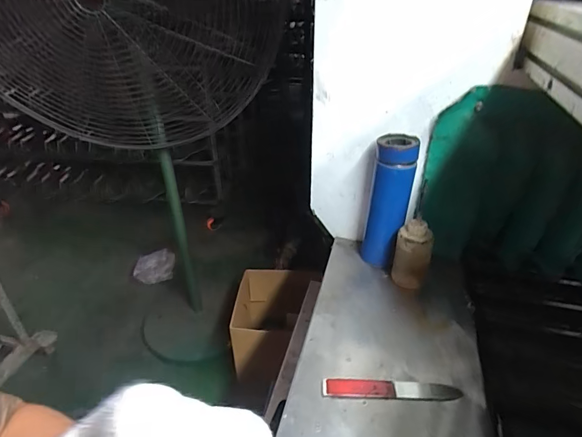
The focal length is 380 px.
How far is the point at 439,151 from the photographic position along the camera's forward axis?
60.4 cm

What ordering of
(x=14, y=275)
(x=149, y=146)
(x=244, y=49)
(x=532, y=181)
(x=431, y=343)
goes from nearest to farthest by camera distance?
(x=431, y=343)
(x=532, y=181)
(x=244, y=49)
(x=149, y=146)
(x=14, y=275)

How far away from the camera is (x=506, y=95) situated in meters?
0.544

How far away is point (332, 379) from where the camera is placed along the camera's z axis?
18.88 inches

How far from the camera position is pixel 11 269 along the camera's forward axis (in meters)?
1.916

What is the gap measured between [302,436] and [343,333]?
0.159 meters

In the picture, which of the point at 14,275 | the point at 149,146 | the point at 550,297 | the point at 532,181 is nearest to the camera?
the point at 532,181

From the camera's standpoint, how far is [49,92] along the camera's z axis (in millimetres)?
1619

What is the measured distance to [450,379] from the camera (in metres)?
0.473

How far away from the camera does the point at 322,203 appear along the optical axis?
28.25 inches

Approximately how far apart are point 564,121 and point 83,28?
925 millimetres

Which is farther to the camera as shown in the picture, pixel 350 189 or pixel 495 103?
pixel 350 189

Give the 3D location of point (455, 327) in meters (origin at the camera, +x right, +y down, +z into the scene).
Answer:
(0.232, 0.154, 0.537)

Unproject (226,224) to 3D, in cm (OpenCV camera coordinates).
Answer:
(-34.7, 3.5, 205.0)

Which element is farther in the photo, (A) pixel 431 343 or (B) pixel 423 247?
(B) pixel 423 247

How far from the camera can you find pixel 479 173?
1.942 feet

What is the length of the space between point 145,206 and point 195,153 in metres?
0.422

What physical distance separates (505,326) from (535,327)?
0.151 ft

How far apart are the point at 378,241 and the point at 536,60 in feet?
1.109

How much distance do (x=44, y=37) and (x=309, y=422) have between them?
1699 mm

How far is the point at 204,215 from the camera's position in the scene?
206.9cm

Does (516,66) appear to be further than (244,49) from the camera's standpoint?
No

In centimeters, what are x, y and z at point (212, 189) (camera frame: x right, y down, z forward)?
(-41.8, -15.6, 204.5)
